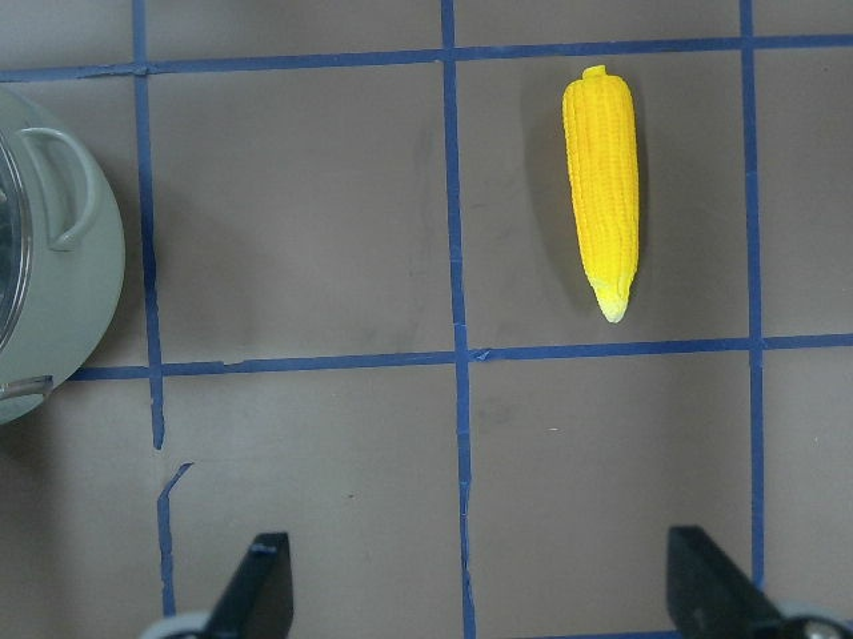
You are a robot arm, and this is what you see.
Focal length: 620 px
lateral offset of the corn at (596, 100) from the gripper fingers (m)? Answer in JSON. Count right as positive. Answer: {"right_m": 0.105}
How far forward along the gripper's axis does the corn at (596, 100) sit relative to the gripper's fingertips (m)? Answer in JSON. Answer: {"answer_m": 0.303}
